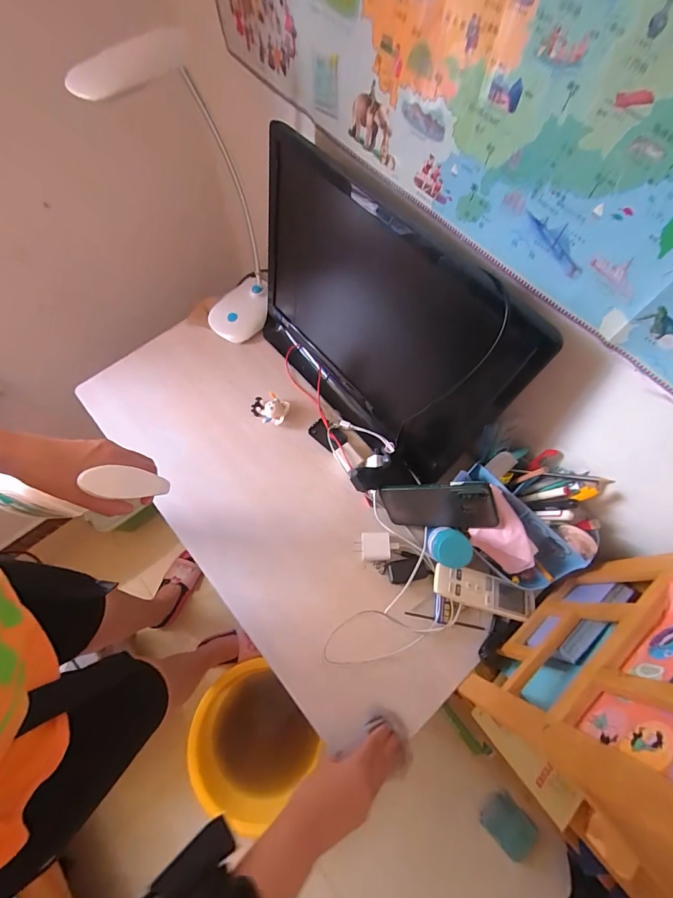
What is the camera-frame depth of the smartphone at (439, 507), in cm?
55.8
